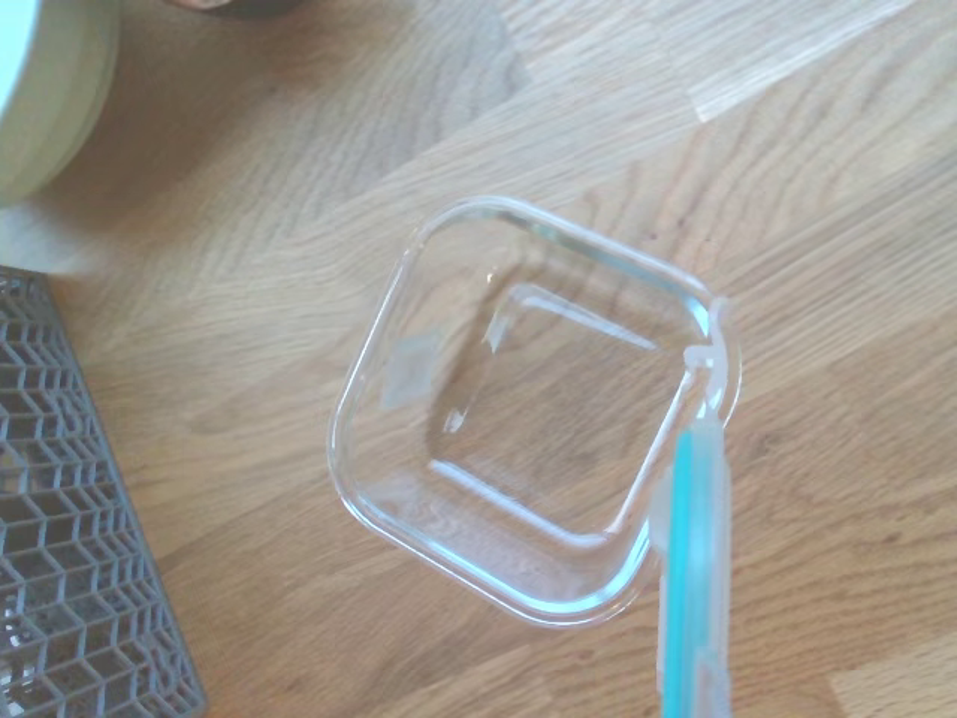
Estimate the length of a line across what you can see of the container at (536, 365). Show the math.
Physical size: about 15.2 cm
Edges: (456, 578), (608, 239)
Size in pixels = sqrt((608 - 456)^2 + (578 - 239)^2) = 372 px
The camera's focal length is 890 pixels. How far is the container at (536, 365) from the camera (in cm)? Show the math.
Depth = focal length * physical size / size in pixels = 890 * 15.2 / 372 = 36.4 cm
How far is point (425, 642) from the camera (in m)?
0.380
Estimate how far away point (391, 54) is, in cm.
38.8
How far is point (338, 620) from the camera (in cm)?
39.4
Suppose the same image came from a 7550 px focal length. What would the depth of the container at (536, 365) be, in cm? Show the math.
Depth = focal length * physical size / size in pixels = 7550 * 15.2 / 372 = 308.5 cm
